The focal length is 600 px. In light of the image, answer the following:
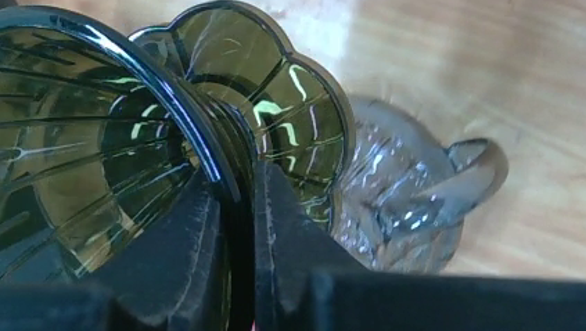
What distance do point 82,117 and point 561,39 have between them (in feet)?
0.681

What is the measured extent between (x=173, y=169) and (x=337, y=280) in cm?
15.2

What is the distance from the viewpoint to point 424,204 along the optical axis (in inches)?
9.32

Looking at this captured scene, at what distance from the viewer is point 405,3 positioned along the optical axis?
288mm

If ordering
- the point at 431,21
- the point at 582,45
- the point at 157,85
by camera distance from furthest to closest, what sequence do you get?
the point at 431,21 > the point at 582,45 > the point at 157,85

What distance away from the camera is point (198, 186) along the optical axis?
0.119 m

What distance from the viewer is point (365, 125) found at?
284 millimetres

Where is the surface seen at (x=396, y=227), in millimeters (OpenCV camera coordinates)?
(41, 24, 247)

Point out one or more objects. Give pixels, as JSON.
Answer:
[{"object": "glass dripper", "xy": [45, 175]}]

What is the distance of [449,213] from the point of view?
23.7cm

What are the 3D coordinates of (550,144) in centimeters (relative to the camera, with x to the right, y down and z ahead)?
(11.7, -1.0, 28.2)

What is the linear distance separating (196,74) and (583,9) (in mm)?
179

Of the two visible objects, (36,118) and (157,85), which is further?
(36,118)

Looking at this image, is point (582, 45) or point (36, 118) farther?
point (582, 45)

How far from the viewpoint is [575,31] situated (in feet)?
0.862

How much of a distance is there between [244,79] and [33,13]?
6.6cm

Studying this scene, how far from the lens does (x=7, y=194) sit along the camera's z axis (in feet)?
0.544

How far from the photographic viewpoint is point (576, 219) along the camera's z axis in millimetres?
289
